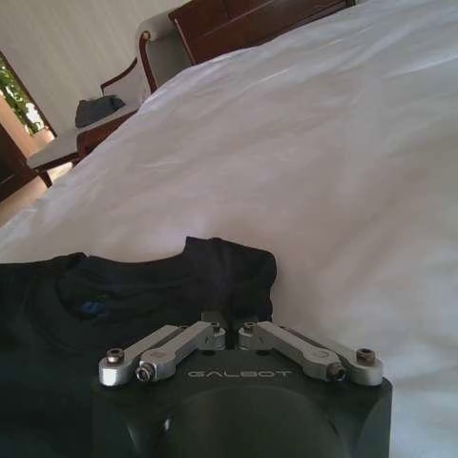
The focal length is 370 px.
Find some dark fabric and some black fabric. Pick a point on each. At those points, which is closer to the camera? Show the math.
Dark fabric: pixel (91, 110), depth ≈ 345.8 cm
Black fabric: pixel (6, 347), depth ≈ 28.8 cm
Compare the depths: 28.8 < 345.8
Closer: black fabric
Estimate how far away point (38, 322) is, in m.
0.293
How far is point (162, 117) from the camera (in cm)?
79.3
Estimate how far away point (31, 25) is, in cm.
352.0
